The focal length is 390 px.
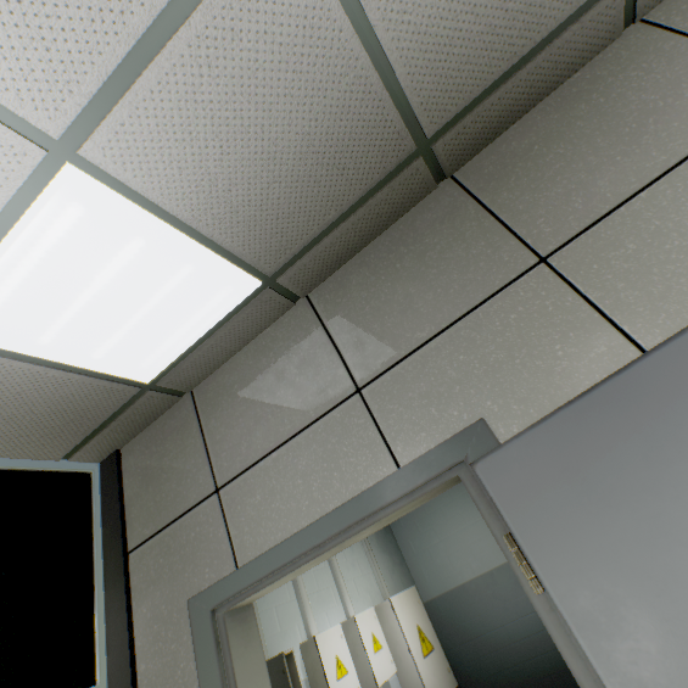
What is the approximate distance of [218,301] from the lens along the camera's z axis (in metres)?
2.01

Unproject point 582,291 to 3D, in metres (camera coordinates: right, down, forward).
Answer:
(0.92, -0.20, 1.49)

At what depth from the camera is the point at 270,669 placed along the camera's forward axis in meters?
2.39

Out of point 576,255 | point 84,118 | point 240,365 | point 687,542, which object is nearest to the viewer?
point 687,542

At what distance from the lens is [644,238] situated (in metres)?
1.43

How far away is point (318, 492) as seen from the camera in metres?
1.83

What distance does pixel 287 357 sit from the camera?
218 cm

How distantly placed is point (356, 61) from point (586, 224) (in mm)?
1089

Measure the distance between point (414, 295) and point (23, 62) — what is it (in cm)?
157

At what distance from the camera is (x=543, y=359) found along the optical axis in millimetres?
1488

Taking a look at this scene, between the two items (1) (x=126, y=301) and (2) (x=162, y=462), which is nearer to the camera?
(1) (x=126, y=301)

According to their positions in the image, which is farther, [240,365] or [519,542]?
[240,365]

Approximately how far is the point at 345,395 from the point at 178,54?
4.76 feet

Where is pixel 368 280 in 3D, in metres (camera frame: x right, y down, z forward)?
(0.13, -0.34, 2.04)

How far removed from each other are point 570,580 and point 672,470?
0.43 m

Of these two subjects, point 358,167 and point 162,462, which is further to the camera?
point 162,462

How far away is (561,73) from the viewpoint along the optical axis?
68.5 inches

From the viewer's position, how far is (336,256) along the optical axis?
6.86ft

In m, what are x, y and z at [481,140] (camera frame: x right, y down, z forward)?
(0.67, -0.99, 1.86)

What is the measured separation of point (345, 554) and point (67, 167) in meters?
4.14

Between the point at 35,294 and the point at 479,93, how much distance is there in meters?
2.05

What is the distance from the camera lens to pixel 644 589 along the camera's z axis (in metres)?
1.06

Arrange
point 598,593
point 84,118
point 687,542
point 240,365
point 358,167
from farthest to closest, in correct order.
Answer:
point 240,365, point 358,167, point 84,118, point 598,593, point 687,542
